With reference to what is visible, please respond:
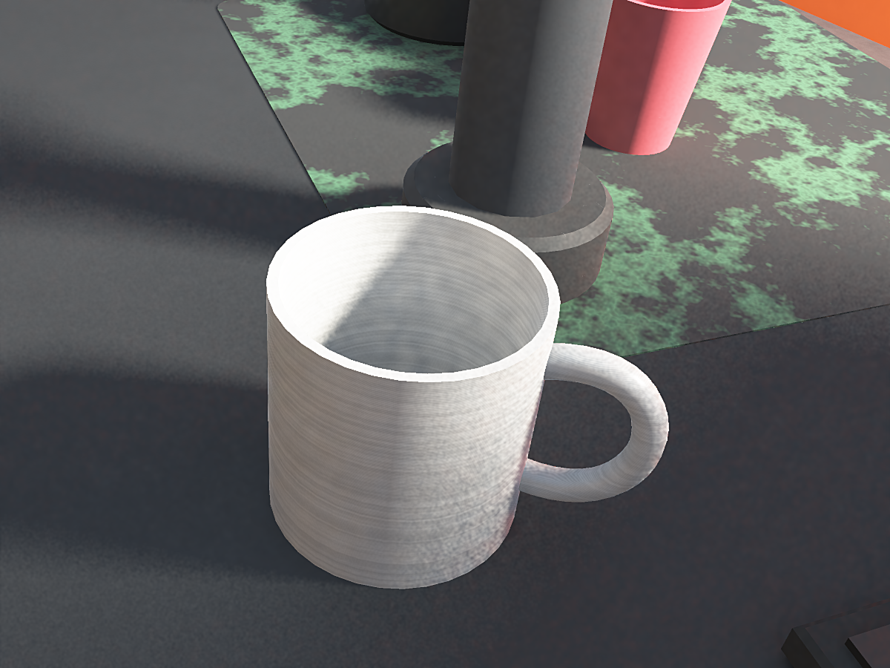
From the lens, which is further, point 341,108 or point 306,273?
point 341,108

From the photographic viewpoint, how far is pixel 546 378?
26.4 centimetres

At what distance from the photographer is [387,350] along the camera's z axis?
0.322 m

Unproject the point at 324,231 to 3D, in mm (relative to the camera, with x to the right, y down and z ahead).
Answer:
(-34, -29, 279)

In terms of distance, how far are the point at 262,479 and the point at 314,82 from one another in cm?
28.6

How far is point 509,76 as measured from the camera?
342 mm

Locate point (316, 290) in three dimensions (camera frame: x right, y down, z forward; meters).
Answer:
(-0.038, -0.013, 0.290)

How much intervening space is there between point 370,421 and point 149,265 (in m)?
0.184

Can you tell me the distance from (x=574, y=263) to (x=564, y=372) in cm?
12.4

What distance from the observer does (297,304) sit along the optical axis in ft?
0.930

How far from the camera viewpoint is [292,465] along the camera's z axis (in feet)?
0.877

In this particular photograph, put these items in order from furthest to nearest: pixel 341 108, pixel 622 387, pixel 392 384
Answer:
pixel 341 108 → pixel 622 387 → pixel 392 384

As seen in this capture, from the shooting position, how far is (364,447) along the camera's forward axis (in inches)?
9.69

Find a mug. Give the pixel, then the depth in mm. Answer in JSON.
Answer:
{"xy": [423, 439], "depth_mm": 243}

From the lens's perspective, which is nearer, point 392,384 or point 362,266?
point 392,384

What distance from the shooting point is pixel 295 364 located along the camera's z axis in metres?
0.244

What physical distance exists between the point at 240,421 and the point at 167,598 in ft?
0.235

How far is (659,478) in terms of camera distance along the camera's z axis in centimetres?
32.5
